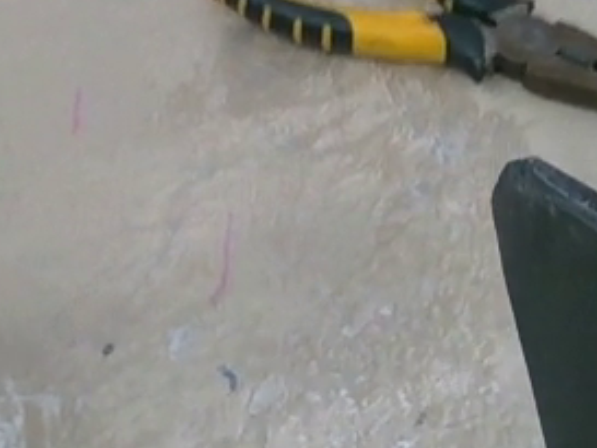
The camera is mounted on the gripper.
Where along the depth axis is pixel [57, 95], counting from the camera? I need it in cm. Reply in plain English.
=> The z-distance from the camera to pixel [57, 95] is 30 centimetres.
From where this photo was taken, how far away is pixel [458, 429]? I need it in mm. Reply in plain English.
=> The depth of pixel [458, 429] is 231 millimetres.
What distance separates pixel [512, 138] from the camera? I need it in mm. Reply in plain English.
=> Pixel [512, 138] is at a depth of 272 millimetres.
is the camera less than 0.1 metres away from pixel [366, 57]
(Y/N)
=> N.
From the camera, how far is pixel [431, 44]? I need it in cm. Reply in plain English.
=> Seen from the camera, pixel [431, 44] lies at a depth of 28 centimetres.
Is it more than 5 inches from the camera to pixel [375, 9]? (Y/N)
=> Y.
